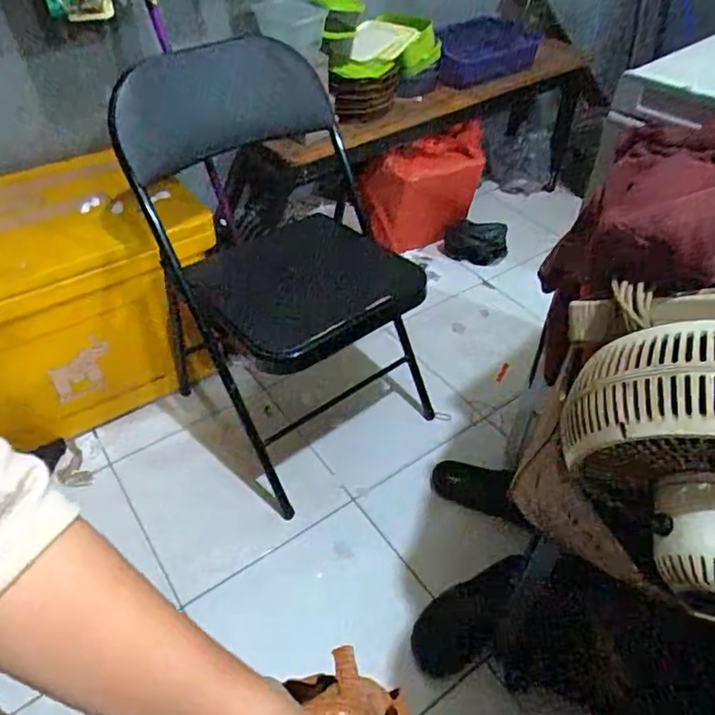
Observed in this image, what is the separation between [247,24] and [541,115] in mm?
1100

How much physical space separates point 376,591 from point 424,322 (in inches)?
31.84

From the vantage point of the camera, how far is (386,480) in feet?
4.35

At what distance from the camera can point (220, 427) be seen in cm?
146.5

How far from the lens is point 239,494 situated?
1292 millimetres

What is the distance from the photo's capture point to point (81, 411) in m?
1.35

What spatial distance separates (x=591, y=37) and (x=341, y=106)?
0.91 m

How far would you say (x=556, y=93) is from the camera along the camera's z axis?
1.96 m

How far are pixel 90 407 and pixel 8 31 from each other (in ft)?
2.70

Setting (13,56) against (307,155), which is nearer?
(13,56)

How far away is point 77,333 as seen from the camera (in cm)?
120.8

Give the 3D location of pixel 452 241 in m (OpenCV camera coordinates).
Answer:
(0.322, -0.391, 1.932)

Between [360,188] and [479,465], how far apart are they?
91.9 centimetres

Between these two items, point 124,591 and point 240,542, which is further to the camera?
point 240,542

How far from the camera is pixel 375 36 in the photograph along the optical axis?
1501mm

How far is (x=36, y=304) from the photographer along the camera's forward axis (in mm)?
1174

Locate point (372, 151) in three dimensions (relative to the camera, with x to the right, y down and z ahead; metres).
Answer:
(0.044, -0.597, 1.660)

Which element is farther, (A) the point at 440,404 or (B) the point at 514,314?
(B) the point at 514,314

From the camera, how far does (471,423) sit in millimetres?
1438

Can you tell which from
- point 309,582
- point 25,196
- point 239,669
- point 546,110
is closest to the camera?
point 239,669

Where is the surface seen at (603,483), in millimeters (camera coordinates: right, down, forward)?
(236, 120, 548)

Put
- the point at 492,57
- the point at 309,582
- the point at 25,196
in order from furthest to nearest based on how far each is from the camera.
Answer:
the point at 492,57 > the point at 25,196 > the point at 309,582

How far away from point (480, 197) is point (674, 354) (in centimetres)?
204.1
